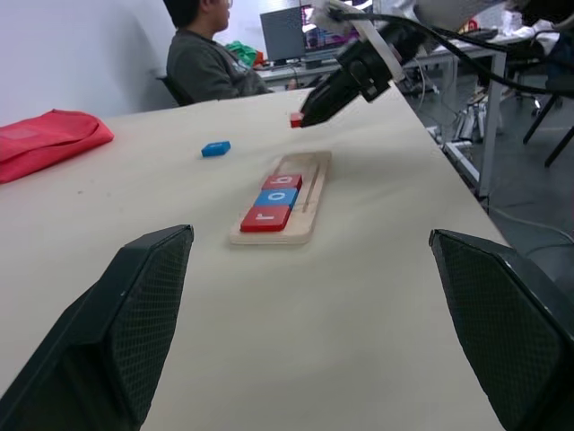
The range from the camera to the spot at 461,413 is 9.0 centimeters.
In the comparison between the spot at 516,305 and the seated person at 207,64, the closer to the camera is the spot at 516,305.
The distance from the camera to the spot at 184,221 is 26.8 centimeters.
The spot at 481,347 is at a depth of 7.5 centimeters.
The vector from the spot at 516,305 to the seated person at 207,64 has a length of 99.5 centimeters.
The spot at 385,39 has a depth from the camera of 29.2 centimeters.
